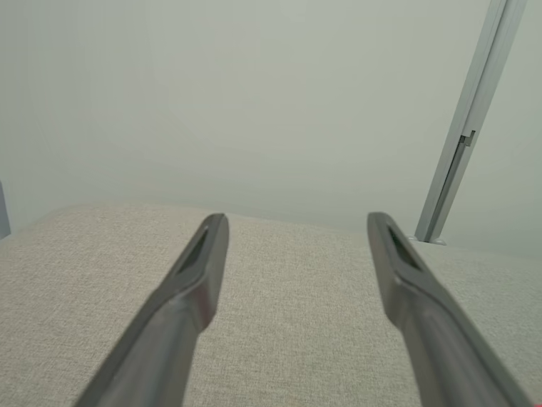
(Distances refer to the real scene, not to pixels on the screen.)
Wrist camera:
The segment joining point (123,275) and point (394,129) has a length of twenty-three inches.
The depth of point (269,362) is ten inches.
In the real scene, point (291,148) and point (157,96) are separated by eleven inches, point to point.
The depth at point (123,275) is fourteen inches.
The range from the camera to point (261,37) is twenty-six inches.
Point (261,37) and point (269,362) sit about twenty-three inches from each other.
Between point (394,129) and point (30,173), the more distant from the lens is point (30,173).
